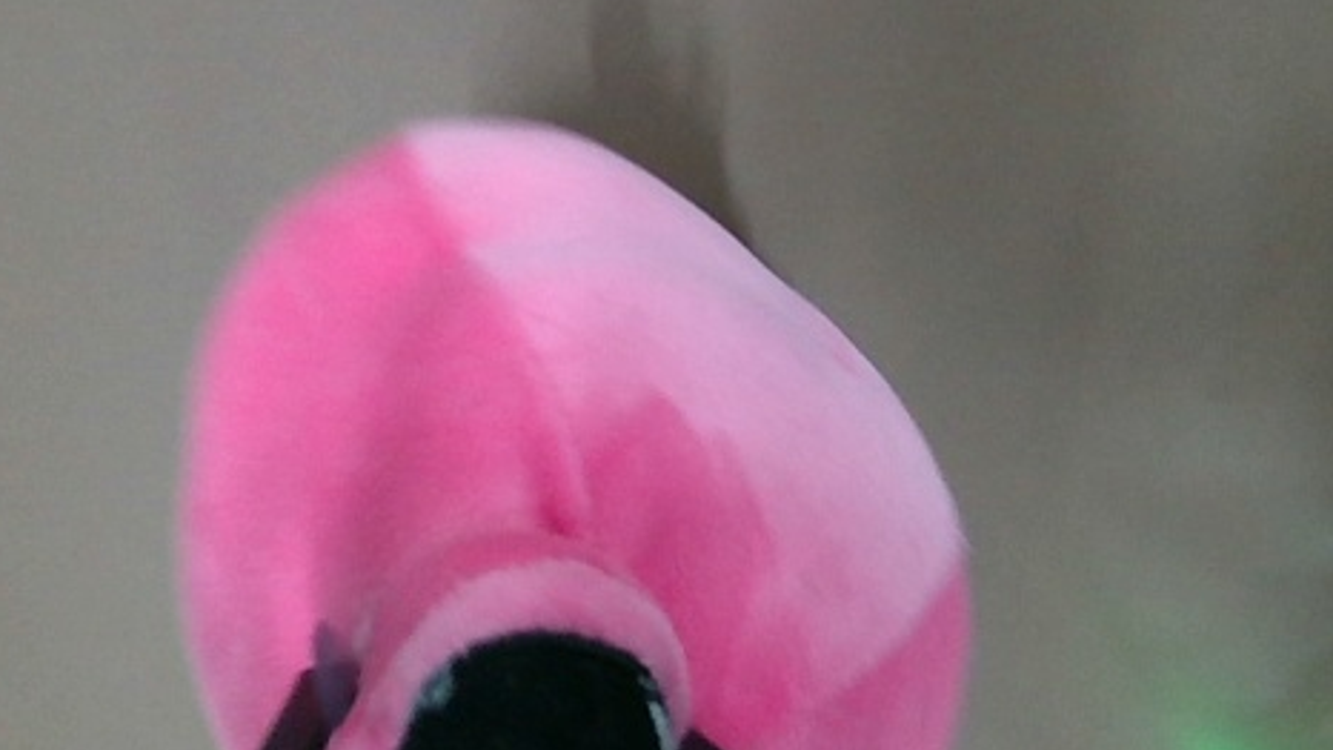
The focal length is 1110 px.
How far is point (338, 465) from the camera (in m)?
0.191
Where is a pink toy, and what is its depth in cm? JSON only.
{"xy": [536, 459], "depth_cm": 18.4}
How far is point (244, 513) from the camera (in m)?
0.197
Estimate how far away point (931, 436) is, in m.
0.636
